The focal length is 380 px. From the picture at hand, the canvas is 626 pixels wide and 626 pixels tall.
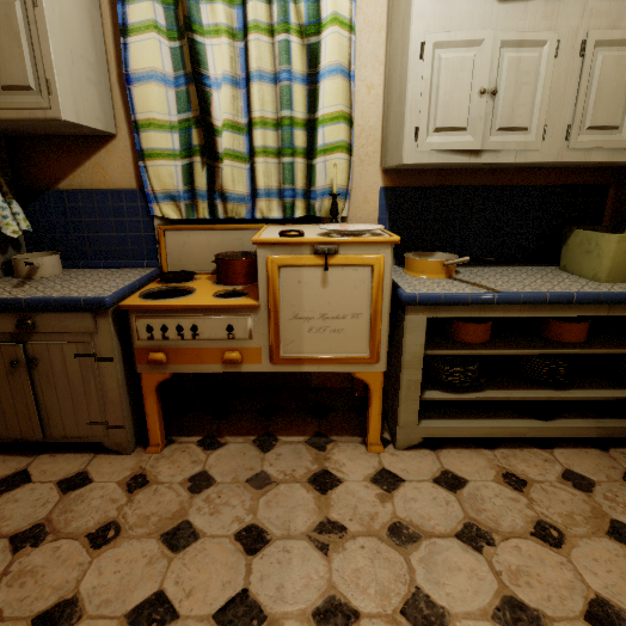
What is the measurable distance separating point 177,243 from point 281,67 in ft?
3.54

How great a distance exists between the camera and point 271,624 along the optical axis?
47.0 inches

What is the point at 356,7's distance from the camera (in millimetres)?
1857

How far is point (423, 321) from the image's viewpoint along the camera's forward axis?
173 cm

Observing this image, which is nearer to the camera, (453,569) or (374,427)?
(453,569)

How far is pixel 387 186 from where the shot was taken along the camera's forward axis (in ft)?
7.01

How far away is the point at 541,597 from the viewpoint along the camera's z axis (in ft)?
4.23

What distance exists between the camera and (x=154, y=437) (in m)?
1.90

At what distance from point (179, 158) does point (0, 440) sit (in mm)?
1678

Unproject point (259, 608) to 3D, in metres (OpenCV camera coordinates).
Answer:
(-0.17, 0.92, 1.23)

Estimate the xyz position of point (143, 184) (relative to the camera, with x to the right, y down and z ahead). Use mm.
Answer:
(-929, -709, 2028)

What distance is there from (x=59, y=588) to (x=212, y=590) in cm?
51

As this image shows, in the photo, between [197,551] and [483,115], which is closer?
[197,551]

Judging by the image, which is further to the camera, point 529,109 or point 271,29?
point 271,29

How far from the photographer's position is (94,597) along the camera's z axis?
4.10ft

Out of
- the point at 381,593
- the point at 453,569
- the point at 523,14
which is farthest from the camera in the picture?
the point at 523,14

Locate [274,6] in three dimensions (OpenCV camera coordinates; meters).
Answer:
(-0.19, -1.49, 1.78)

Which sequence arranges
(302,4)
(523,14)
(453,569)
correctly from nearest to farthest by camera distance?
(453,569), (523,14), (302,4)

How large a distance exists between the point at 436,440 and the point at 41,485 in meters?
1.87

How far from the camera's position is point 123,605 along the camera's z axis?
123cm

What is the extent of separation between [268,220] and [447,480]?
5.31 ft

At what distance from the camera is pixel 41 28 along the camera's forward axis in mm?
1425

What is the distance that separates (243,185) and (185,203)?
0.34 metres
